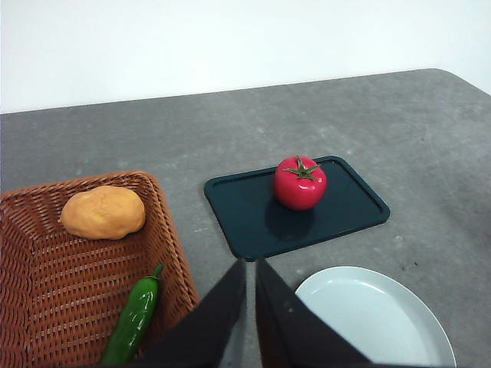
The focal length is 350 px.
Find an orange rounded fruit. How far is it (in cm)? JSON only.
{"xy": [103, 212], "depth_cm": 40.5}
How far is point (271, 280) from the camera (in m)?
0.102
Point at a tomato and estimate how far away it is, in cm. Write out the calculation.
Location: (299, 183)
Edge pixels: (279, 163), (318, 202)
Apparent span = sqrt((318 - 279)^2 + (202 - 163)^2) = 55 px
Real span ≈ 8.1 cm
Distance = focal length * real span / apparent span = 350 * 8.1 / 55 = 51.5 cm
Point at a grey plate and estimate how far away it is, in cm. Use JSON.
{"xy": [376, 317], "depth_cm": 41.8}
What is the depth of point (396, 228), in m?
0.540
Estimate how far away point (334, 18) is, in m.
0.807
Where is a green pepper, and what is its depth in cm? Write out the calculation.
Location: (132, 323)
Edge pixels: (122, 310), (150, 323)
Apparent span = sqrt((150 - 122)^2 + (323 - 310)^2) = 31 px
Real span ≈ 3.1 cm
Distance = focal length * real span / apparent span = 350 * 3.1 / 31 = 35.0 cm
